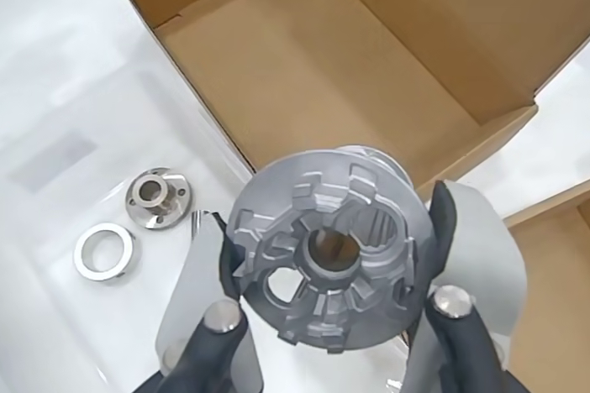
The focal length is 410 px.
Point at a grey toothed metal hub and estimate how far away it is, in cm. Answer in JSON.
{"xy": [339, 222], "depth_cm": 11.1}
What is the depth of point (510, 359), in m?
0.32
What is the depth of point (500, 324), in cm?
9.2
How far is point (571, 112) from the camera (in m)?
0.40
